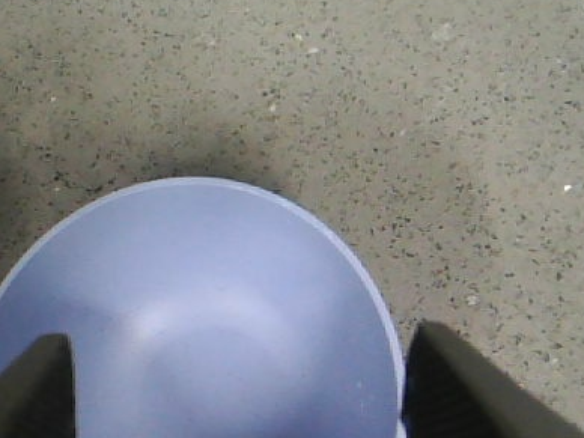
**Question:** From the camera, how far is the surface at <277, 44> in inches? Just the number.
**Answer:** 14.9

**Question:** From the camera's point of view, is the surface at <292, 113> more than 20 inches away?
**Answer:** No

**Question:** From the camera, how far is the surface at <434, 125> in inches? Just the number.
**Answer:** 14.0

